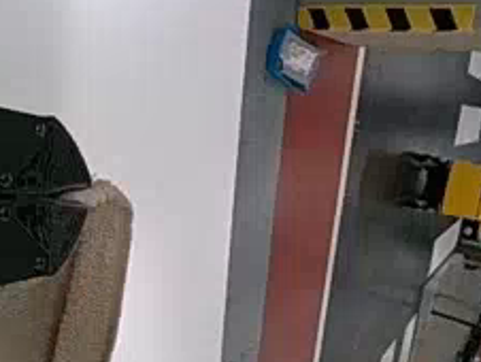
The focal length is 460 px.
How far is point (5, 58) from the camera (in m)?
0.377
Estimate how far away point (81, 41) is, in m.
0.432
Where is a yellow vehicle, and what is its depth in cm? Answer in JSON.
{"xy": [452, 188], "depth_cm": 447.0}
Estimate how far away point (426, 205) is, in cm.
471.0
